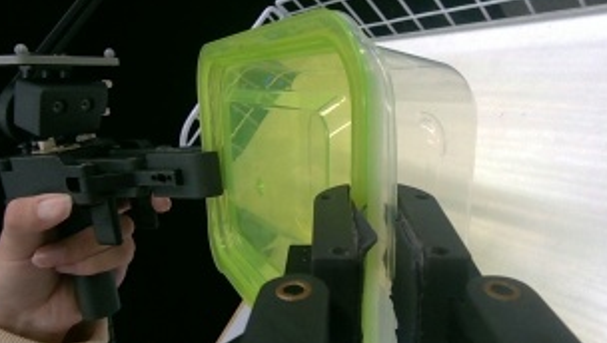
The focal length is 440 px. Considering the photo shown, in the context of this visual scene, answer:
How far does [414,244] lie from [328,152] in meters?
0.109

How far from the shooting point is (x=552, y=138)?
0.375 meters

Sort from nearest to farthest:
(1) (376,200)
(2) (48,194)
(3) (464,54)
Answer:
1. (1) (376,200)
2. (2) (48,194)
3. (3) (464,54)

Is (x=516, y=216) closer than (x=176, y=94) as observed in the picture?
Yes

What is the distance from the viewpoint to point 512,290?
0.215 feet

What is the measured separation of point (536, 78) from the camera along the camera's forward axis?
16.53 inches

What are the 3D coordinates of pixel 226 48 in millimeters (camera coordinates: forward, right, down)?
(214, -36, -58)

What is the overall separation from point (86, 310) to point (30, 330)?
0.146 feet

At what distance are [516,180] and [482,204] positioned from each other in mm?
37

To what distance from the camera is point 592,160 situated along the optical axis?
0.338 metres

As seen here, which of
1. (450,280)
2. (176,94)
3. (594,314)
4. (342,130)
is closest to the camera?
(450,280)

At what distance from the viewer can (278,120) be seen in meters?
0.204

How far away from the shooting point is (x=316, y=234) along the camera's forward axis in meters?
0.084

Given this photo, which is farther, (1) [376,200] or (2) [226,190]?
(2) [226,190]

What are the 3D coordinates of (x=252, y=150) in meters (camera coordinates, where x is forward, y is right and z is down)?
(0.223, -0.025, -0.010)

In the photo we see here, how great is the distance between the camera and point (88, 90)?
0.279 m

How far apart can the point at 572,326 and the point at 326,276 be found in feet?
0.970

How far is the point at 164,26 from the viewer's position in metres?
1.134

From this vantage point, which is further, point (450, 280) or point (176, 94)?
point (176, 94)

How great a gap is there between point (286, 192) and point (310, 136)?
0.033 meters

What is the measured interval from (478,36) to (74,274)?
0.488 meters

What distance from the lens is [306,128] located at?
19.2 centimetres

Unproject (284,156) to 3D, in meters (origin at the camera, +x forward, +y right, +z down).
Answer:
(0.205, -0.008, -0.007)
